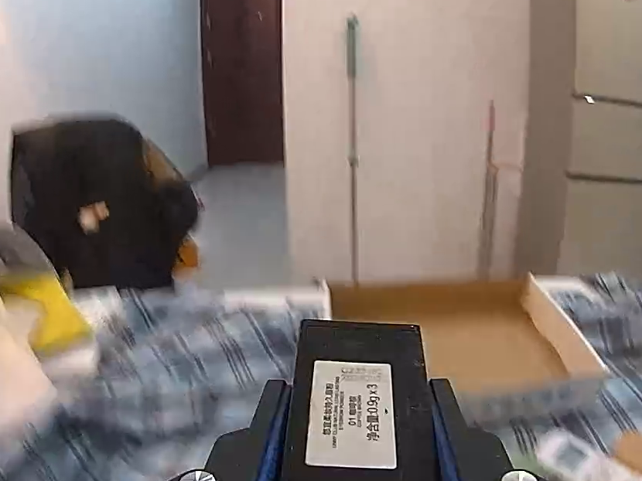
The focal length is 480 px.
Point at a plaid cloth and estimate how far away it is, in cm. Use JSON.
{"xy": [172, 366], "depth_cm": 39.3}
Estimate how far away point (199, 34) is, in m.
3.917
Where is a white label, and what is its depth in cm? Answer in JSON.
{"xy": [358, 444], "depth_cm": 9.5}
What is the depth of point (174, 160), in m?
3.622
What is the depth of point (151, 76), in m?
3.058
